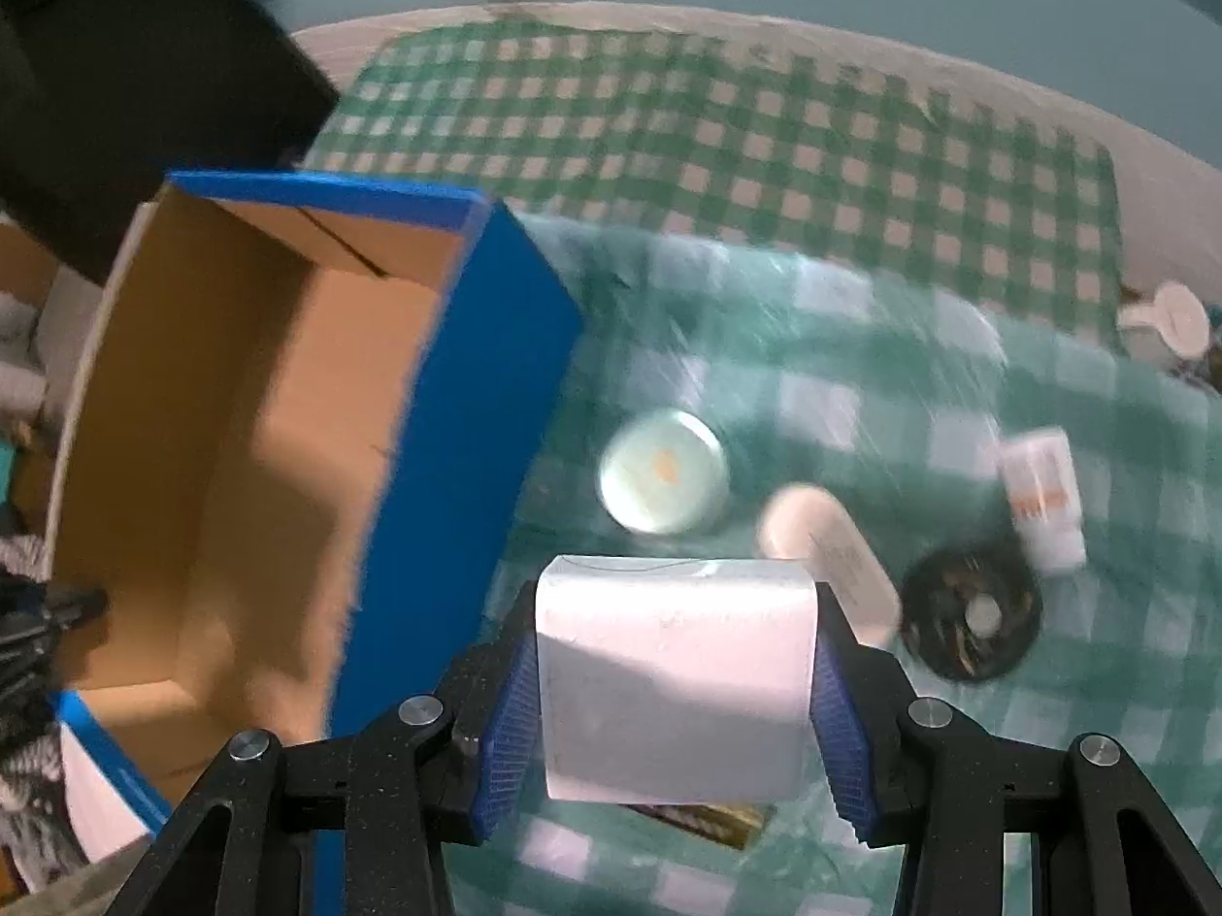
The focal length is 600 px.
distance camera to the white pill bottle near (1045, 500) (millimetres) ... 207
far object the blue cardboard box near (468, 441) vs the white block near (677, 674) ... blue cardboard box
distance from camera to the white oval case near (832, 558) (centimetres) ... 21.9
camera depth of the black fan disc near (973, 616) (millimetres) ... 205
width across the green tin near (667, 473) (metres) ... 0.043
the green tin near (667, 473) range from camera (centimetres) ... 19.5
